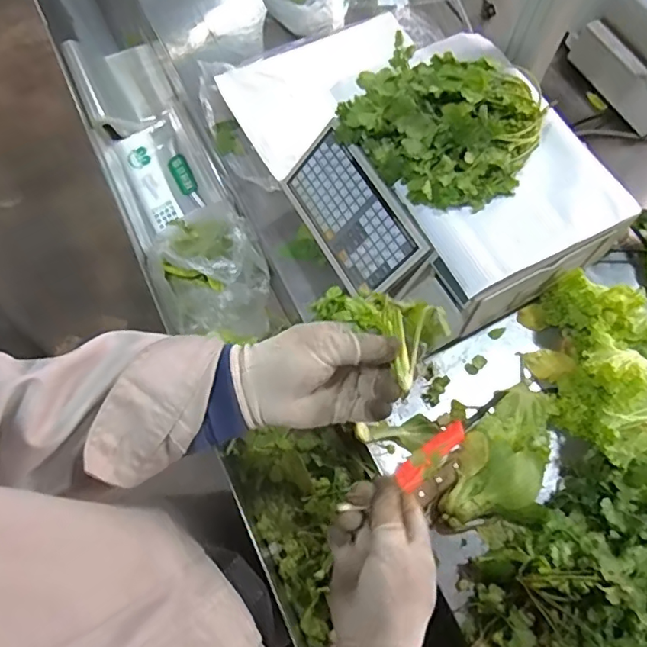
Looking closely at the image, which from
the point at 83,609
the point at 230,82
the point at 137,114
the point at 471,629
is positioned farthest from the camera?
the point at 137,114

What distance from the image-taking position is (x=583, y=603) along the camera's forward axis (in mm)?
597

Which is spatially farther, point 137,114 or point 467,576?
point 137,114

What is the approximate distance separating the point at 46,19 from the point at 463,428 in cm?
114.3

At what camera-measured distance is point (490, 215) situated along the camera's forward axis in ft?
2.30

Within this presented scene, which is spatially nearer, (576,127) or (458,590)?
(458,590)

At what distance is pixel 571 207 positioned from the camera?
2.328ft

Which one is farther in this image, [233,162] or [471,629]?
[233,162]

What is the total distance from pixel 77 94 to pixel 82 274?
73.1cm

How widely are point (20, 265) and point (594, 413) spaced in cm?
159.4

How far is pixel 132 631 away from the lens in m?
0.29

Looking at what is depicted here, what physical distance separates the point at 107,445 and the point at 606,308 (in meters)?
0.66

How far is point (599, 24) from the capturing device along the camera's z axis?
0.96 metres

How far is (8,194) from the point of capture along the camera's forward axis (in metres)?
1.63

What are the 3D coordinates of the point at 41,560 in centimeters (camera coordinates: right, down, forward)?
(-14.6, 12.2, 27.3)

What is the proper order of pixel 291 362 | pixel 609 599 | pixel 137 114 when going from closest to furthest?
pixel 291 362, pixel 609 599, pixel 137 114

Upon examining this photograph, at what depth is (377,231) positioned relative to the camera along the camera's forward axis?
0.75 metres

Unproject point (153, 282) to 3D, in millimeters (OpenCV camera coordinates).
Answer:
(-285, -69, 888)

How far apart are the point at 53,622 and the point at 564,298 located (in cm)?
75.1

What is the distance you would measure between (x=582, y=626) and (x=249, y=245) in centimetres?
69.3

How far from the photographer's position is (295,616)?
795 millimetres

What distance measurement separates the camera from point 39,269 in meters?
1.63

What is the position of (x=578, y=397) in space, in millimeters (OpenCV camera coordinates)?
(358, 103, 742)
